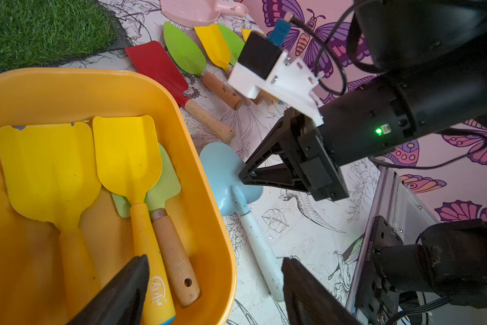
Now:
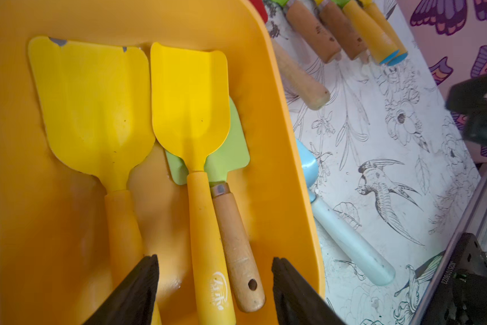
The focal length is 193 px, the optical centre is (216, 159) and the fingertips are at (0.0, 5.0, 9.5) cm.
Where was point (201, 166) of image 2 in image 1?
[141, 199]
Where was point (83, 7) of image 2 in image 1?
[38, 102]
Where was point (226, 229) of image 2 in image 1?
[164, 243]
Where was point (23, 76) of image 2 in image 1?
out of view
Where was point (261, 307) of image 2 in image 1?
[196, 298]
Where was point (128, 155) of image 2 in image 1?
[78, 201]
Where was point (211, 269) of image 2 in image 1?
[151, 276]
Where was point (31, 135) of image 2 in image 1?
out of view
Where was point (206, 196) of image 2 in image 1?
[146, 221]
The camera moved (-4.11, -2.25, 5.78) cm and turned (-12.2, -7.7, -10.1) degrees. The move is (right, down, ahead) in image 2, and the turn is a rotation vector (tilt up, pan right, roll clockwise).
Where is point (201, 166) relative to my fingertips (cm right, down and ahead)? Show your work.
In image 1: (141, 199)
Lens distortion: small
Corrected for the turn = (141, 199) rotated by (12.2, 7.7, 10.1) degrees = (168, 146)
Parallax in x = 168 - 201 = -33 px
Pixels from centre = 168 - 216 = -48 px
Depth = (focal length * move right - pixels from centre * move ahead) / parallax = (193 * (-4.11) - (-48) * 5.78) / (-33) = (-793.23 - (-277.44)) / (-33) = -515.79 / (-33) = 15.6 cm
Right of the camera = (x - centre x) * depth / focal length = (201 - 216) * 15.6 / 193 = -1.2 cm
Down from the camera = (y - centre y) * depth / focal length = (166 - 159) * 15.6 / 193 = 0.6 cm
Offset = (right, down, depth) - fingertips = (-1.2, 0.6, 15.6) - (0.0, 5.0, 9.5) = (-1.2, -4.4, 6.1) cm
Is that point where the fingertips would close? no
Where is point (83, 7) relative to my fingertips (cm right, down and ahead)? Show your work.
In image 1: (38, 102)
Lens distortion: small, but non-square pixels can throw off triangulation
Depth: about 12.4 cm
Right of the camera: about -8.6 cm
Down from the camera: about -9.2 cm
Offset = (right, down, depth) - fingertips = (-8.6, -9.2, 12.4) - (0.0, 5.0, 9.5) = (-8.6, -14.2, 2.9) cm
Is that point where the fingertips would close? no
